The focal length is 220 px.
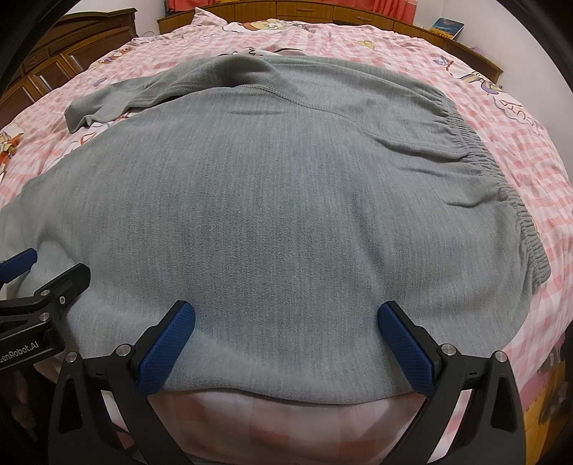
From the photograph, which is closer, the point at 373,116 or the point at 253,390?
the point at 253,390

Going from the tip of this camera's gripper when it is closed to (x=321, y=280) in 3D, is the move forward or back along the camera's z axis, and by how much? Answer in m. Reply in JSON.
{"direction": "back", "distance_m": 0.031}

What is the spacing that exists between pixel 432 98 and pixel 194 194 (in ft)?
0.976

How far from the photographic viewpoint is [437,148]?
15.4 centimetres

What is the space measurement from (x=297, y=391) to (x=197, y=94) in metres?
0.198

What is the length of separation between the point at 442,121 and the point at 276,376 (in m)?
0.285

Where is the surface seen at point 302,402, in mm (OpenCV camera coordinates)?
(7, 74, 81)

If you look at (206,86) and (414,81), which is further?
(414,81)

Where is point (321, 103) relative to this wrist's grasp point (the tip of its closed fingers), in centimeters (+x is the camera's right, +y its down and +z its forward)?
(2.7, -15.0, 2.6)

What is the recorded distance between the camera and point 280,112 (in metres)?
0.130

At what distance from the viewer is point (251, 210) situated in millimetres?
102

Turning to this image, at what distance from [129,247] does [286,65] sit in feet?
0.836

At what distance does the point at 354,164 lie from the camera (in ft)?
0.401

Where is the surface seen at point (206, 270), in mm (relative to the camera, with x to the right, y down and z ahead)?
(-37, 14, 96)

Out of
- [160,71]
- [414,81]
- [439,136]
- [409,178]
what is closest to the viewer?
[409,178]

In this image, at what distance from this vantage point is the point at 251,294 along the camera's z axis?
9.6cm

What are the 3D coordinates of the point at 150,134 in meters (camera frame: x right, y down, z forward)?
(-0.093, -0.073, 0.117)

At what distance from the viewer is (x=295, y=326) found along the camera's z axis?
0.307 feet

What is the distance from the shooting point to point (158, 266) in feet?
0.310

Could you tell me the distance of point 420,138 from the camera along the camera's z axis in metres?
0.161

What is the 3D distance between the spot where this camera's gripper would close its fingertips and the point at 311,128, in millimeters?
110

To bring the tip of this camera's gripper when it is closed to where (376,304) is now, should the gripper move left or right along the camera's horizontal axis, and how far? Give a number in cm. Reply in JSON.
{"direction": "right", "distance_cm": 4.2}

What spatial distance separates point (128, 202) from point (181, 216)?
0.039m

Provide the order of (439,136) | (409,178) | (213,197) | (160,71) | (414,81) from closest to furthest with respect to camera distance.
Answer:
(213,197) < (409,178) < (439,136) < (414,81) < (160,71)

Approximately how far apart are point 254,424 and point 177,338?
0.053 meters

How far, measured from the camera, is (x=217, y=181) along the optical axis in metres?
0.104
